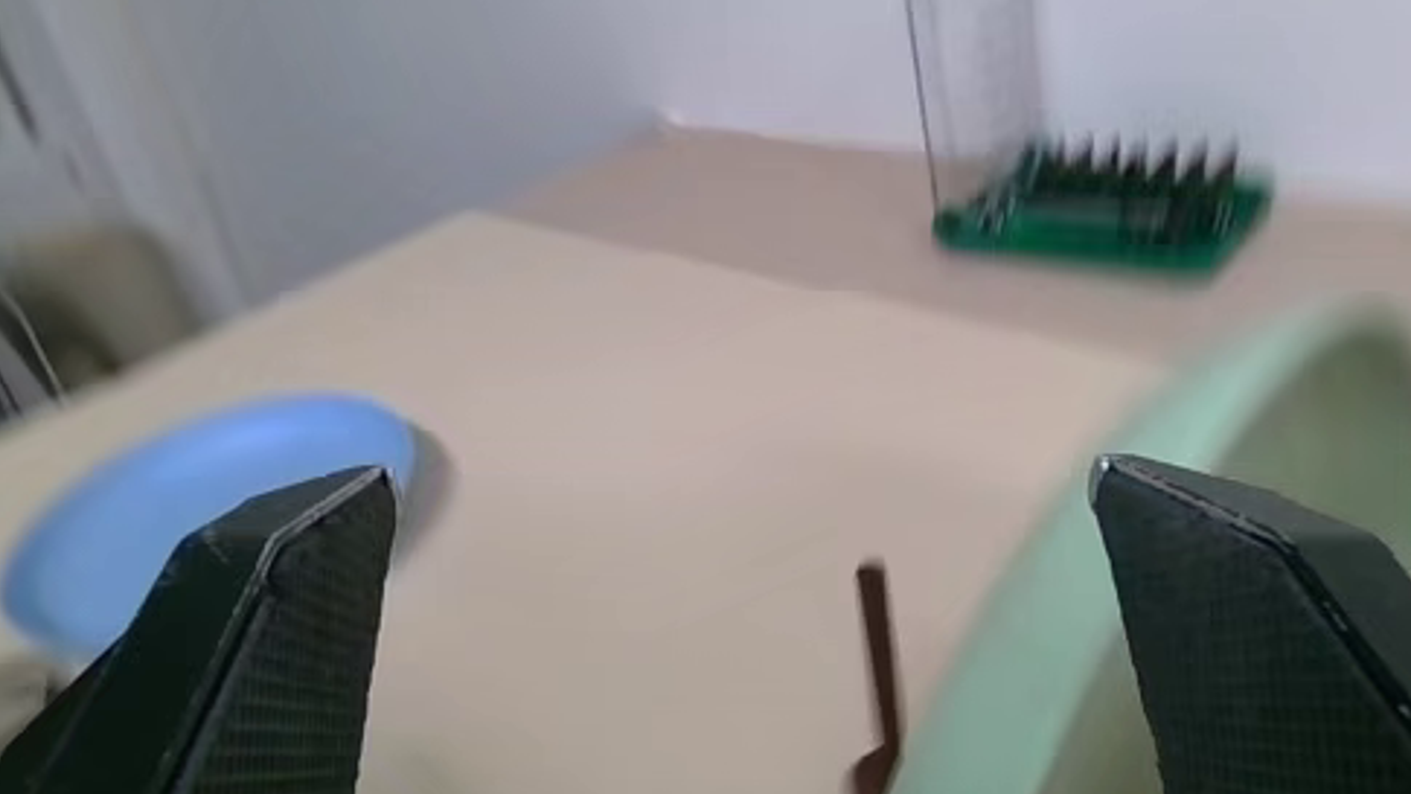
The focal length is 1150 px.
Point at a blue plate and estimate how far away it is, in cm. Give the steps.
Pixel: (80, 574)
Opposite edges: (3, 611), (386, 407)
Apparent span = √((386 - 3)² + (611 - 407)²) = 434 px
Physical span ≈ 19.7 cm
Distance from the camera = focal length · physical span / apparent span = 1150 · 19.7 / 434 = 52.2 cm
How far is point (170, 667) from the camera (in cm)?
6.5
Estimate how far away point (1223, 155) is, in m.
0.623
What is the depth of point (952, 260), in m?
0.629
